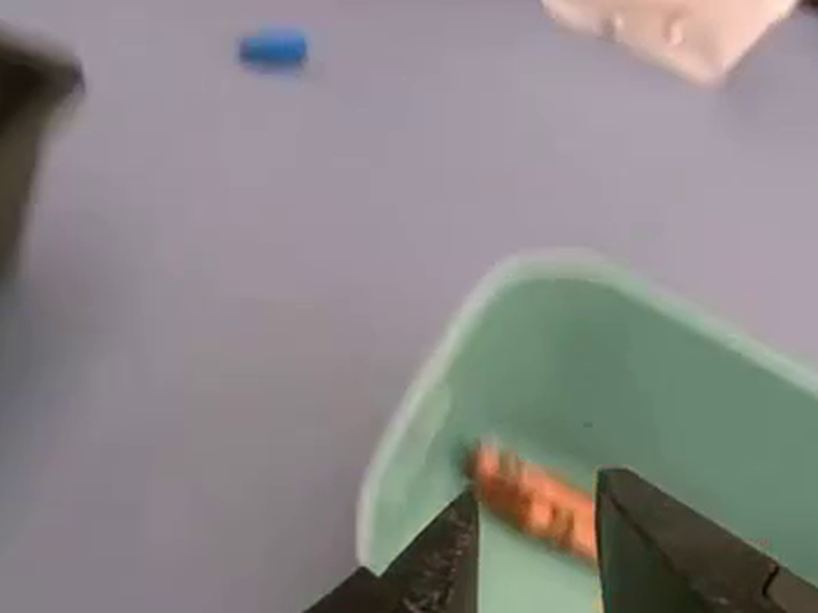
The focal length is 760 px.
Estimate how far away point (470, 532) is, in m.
0.082
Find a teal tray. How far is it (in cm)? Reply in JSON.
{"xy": [586, 374], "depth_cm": 18.2}
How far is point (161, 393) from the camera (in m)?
0.182
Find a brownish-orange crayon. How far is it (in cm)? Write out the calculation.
Position in the image: (533, 500)
Edges: (520, 531), (549, 473)
Size in the image = √((549 − 520)² + (531 − 473)²) = 65 px
True size ≈ 1.7 cm
Distance = focal length × true size ÷ size in the image = 760 × 1.7 ÷ 65 = 19.9 cm
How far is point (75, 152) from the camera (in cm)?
22.0
